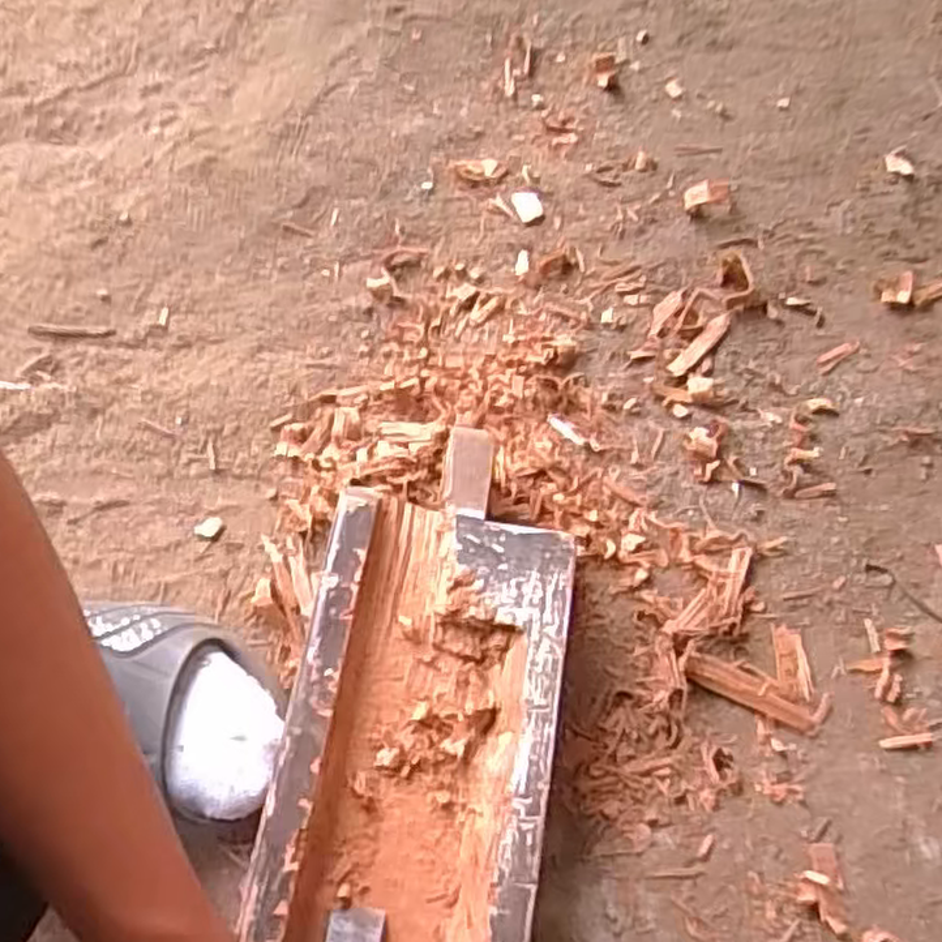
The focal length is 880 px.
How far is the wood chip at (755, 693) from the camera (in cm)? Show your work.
Endpoints: (687, 659), (820, 723)
Physical size ≈ 8.5 cm
Size in the image = sqrt((820 - 687)^2 + (723 - 659)^2) = 148 px
Depth = focal length * physical size / size in the image = 880 * 8.5 / 148 = 50.5 cm
